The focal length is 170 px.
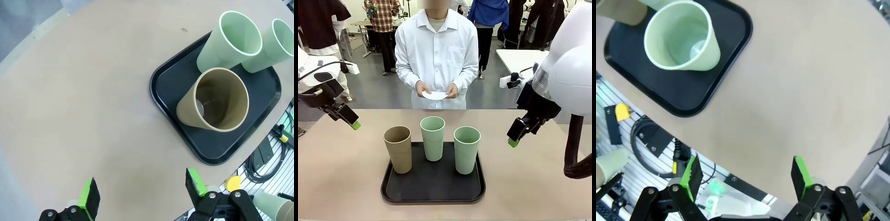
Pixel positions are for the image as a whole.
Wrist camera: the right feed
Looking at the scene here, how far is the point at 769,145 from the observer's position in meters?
0.356

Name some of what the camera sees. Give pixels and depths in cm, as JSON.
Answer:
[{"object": "mint cup", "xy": [681, 41], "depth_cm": 25.5}]

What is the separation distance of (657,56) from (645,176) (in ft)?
1.767

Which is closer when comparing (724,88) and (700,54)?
(700,54)

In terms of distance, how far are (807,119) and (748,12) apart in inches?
10.40

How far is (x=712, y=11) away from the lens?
0.979 feet

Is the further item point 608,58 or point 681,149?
point 681,149

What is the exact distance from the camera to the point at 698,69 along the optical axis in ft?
0.814

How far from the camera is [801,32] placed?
0.312 m

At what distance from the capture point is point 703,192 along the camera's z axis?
1.711 ft

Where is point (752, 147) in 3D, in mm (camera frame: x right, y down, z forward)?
(17, 70, 356)

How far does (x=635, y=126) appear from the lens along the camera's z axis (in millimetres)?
479

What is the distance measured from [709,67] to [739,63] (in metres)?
0.067

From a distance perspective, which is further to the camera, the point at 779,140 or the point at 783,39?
the point at 779,140

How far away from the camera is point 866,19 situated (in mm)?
300

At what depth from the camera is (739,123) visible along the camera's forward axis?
34.6 cm

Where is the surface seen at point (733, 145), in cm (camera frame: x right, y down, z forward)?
(-2.3, 6.5, 35.5)

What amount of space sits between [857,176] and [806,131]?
55.04 inches
